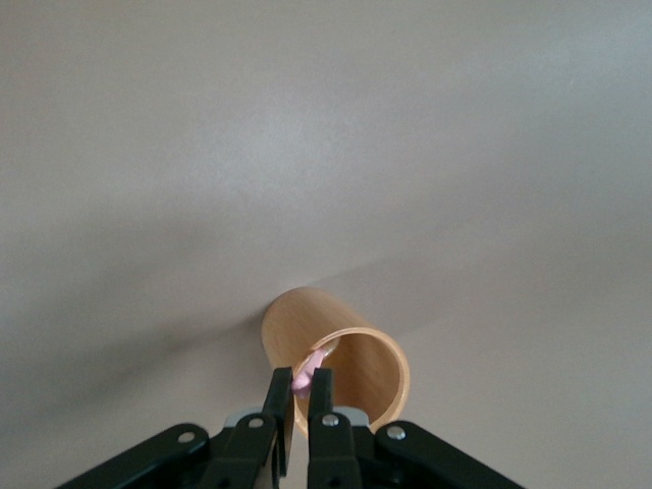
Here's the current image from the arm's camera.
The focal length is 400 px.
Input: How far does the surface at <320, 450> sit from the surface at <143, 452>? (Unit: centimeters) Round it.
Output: Roughly 5 centimeters in a straight line.
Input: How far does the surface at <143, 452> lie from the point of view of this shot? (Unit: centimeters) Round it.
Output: 10 centimeters.
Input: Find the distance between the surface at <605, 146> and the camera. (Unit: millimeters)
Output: Looks like 446 millimeters.
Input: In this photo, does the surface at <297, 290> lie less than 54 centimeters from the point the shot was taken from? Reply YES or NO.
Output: YES
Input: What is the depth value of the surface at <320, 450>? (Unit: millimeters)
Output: 100 millimeters, roughly.
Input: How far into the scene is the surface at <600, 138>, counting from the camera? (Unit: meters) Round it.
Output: Close to 0.44 meters.
